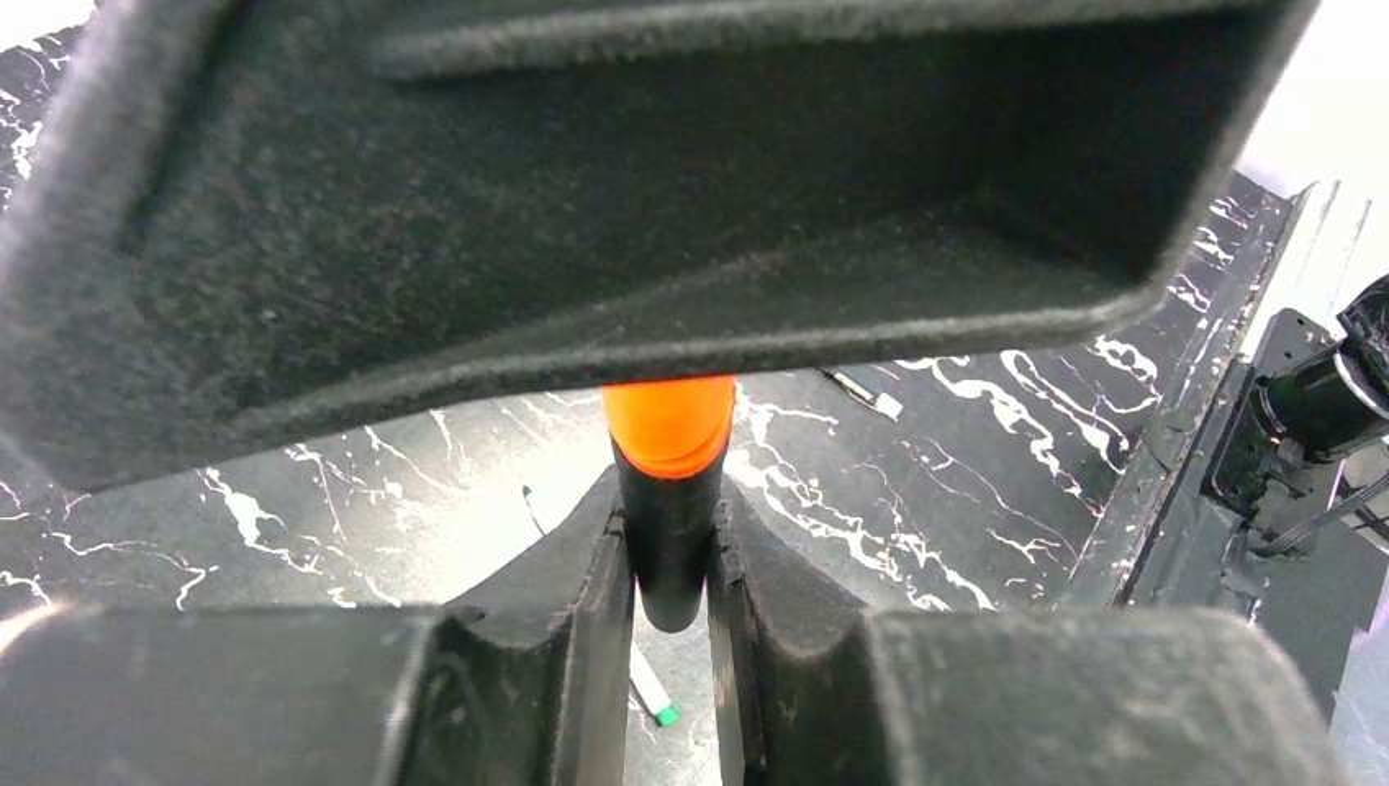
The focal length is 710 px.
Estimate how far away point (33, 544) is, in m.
0.316
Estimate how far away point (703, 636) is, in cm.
34.9
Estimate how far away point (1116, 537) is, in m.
0.418
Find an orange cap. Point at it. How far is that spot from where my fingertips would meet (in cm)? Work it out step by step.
Where the fingertips would meet: pixel (670, 484), depth ≈ 14.9 cm
Orange cap: pixel (667, 416), depth ≈ 8.2 cm
Forward = object depth - fingertip depth = 8.2 - 14.9 = -6.7 cm
Right of the fingertips ≈ 0.1 cm
Down from the fingertips ≈ -1.6 cm
Total distance = √(forward² + right² + down²) = √((-6.7)² + 0.1² + (-1.6)²) = 6.9 cm
